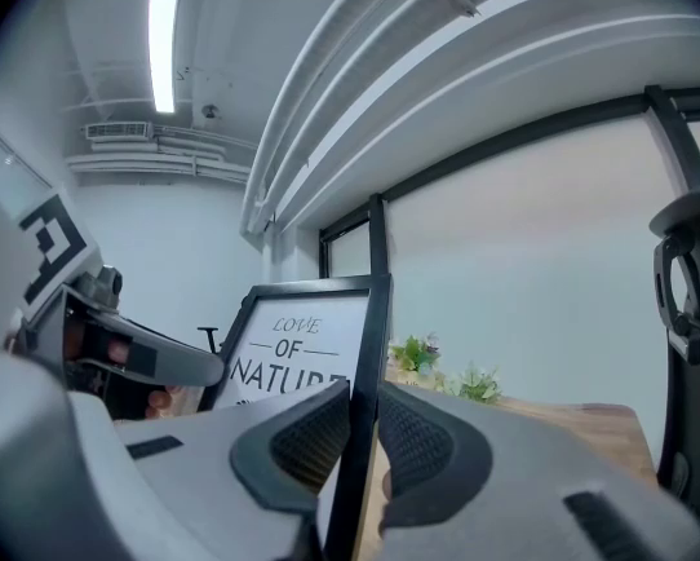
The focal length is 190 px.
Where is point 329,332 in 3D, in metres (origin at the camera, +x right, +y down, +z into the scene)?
(-0.015, 0.037, 0.136)

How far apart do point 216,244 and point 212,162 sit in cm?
107.9

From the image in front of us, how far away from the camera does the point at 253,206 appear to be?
1.884 meters

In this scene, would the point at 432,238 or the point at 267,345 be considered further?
the point at 432,238

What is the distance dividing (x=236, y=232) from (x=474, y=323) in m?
2.951

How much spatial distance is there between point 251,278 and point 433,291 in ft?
7.973

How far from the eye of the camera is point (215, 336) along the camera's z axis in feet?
7.256

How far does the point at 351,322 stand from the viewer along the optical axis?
134mm

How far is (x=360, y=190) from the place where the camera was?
4.334 ft

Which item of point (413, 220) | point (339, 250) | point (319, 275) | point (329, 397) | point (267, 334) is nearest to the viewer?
point (329, 397)

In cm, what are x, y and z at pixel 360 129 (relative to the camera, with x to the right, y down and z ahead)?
(5.0, -87.4, 96.8)

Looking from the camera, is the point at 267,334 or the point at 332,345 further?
the point at 267,334

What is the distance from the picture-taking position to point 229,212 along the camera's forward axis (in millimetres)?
2505

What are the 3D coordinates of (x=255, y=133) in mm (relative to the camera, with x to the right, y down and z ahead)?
(-1300, -1959, 2142)

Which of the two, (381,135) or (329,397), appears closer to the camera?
(329,397)

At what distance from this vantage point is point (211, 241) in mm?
2340

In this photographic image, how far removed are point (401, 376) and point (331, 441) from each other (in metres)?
0.568

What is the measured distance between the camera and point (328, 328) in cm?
13.8

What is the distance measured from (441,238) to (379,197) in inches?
23.00

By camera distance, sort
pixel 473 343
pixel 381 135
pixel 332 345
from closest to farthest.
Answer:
pixel 332 345 → pixel 473 343 → pixel 381 135

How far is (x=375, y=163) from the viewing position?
1.032 metres

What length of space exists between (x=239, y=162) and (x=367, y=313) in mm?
3108

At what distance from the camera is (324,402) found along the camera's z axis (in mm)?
80
